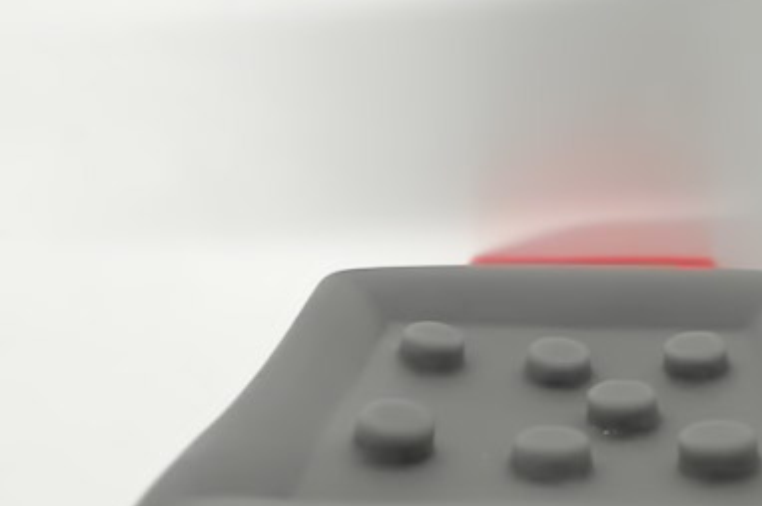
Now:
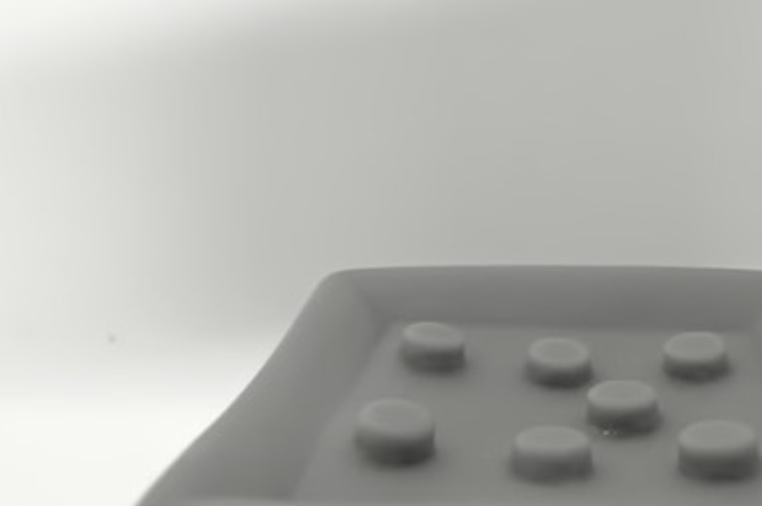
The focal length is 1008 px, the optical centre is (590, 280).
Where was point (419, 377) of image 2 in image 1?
moved
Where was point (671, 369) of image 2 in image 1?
moved
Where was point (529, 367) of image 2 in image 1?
moved
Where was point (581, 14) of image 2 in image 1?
out of view
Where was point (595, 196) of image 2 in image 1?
out of view
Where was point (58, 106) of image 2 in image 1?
out of view
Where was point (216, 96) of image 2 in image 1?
out of view
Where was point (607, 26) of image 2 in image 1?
out of view
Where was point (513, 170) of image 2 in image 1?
out of view
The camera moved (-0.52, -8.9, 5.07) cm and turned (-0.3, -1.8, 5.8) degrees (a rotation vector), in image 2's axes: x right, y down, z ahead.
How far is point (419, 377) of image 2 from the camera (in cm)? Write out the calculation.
Match in image 1: it moved, so can't triangulate
Estimated depth ≈ 8.8 cm
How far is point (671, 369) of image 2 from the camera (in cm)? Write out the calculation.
Match in image 1: it moved, so can't triangulate
Estimated depth ≈ 9.0 cm
